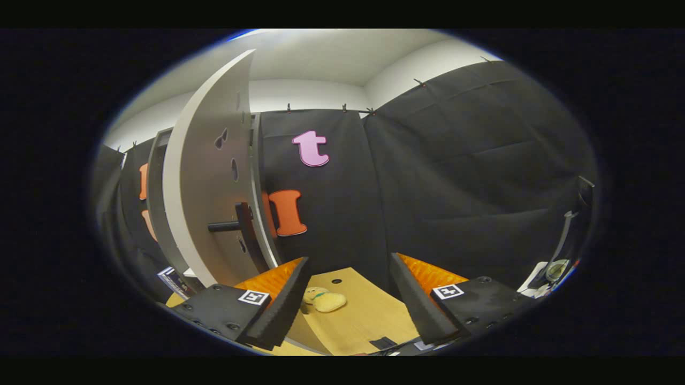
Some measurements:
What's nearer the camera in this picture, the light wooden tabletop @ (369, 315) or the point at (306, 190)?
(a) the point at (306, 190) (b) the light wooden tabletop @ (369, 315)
b
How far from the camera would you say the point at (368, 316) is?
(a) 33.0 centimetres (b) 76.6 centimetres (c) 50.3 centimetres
c
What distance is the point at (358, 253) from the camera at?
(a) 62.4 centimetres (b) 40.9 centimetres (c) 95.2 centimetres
c
